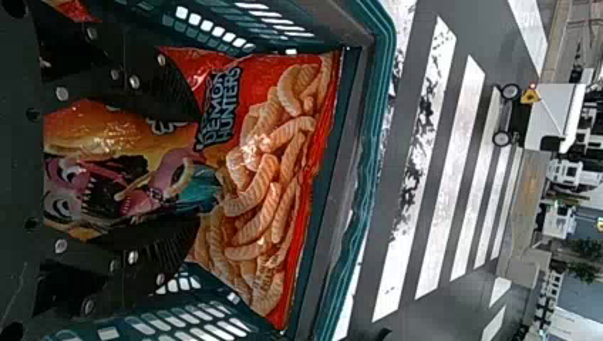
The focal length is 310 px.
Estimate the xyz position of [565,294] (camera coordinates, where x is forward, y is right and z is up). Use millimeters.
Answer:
(11377, 9807, -4694)

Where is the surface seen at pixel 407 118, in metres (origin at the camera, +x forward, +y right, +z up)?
(2.094, 0.719, 0.343)

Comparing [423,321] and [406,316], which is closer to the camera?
[406,316]

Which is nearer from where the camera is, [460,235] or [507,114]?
[460,235]

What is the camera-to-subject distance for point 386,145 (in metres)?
1.96

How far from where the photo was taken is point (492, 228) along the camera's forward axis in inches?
177.45

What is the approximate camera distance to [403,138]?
6.888 ft

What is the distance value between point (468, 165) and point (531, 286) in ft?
11.53

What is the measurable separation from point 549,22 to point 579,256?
10503 mm

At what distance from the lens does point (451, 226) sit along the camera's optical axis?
3.18 m

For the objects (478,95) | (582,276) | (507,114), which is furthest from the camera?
(582,276)

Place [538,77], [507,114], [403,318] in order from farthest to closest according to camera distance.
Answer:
[538,77] → [507,114] → [403,318]

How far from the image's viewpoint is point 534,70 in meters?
4.62

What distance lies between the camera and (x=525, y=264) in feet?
17.36

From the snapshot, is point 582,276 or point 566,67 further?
point 582,276

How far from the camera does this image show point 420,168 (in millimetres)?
2379

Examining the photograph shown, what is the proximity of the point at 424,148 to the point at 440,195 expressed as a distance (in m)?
0.65

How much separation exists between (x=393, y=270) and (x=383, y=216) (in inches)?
21.59

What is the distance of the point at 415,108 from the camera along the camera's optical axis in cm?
215.6

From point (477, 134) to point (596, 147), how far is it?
628.6cm

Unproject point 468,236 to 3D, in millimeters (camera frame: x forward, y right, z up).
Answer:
(3693, 2010, -816)

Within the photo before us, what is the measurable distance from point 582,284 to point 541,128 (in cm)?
1184.9

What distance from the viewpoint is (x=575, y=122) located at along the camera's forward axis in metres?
3.27
